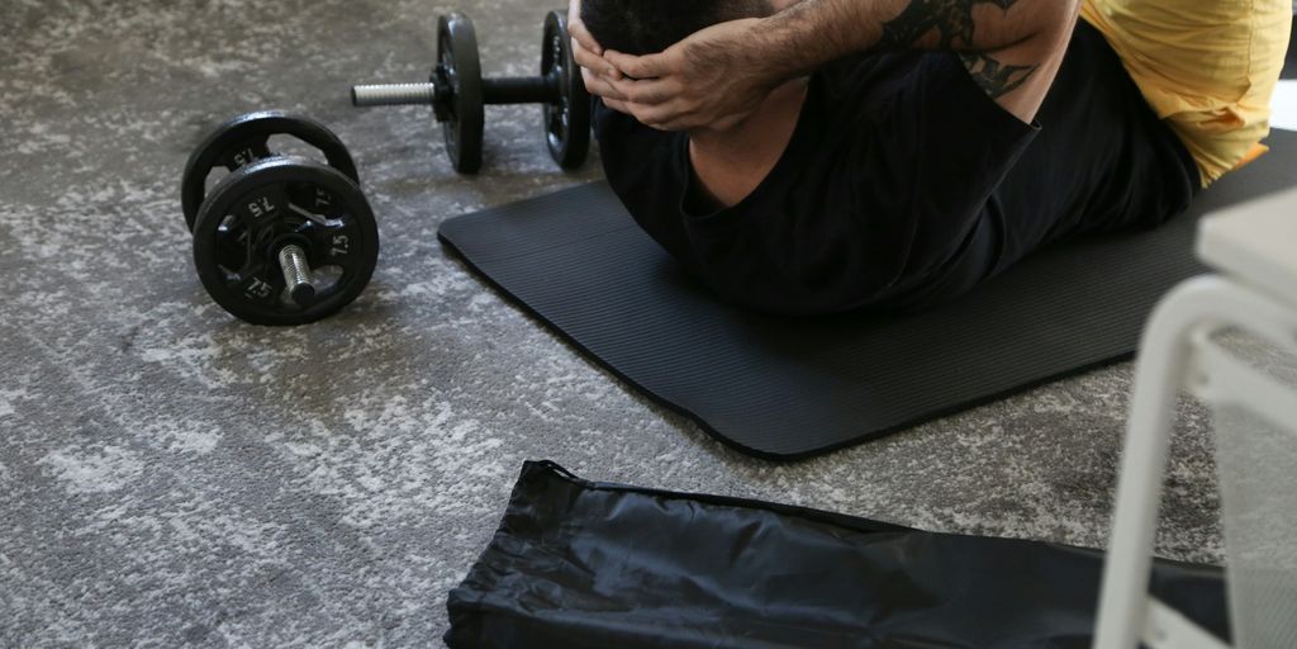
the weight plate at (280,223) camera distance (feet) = 7.6
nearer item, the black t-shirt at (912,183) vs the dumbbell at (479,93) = black t-shirt
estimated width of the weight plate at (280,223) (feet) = 0.7
